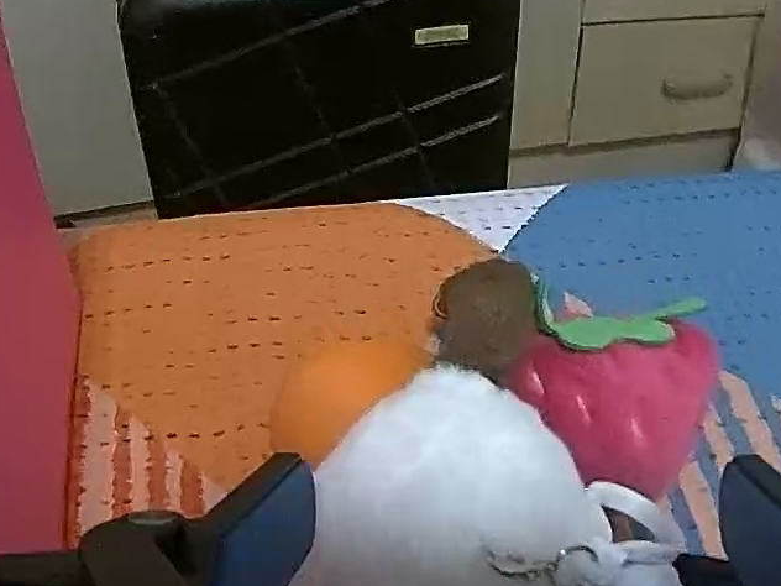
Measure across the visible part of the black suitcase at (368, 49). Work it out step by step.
Physical size: about 34.1 cm
Edges: (127, 69), (517, 37)
Size in the image = sqrt((517 - 127)^2 + (69 - 37)^2) = 391 px
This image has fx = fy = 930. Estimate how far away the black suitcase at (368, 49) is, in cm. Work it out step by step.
Distance = focal length * physical size / size in the image = 930 * 34.1 / 391 = 81.1 cm
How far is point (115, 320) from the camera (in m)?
0.268
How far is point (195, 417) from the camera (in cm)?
24.7
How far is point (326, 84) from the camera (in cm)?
77.1
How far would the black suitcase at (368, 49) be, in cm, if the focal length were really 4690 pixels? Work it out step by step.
Distance = focal length * physical size / size in the image = 4690 * 34.1 / 391 = 409.0 cm
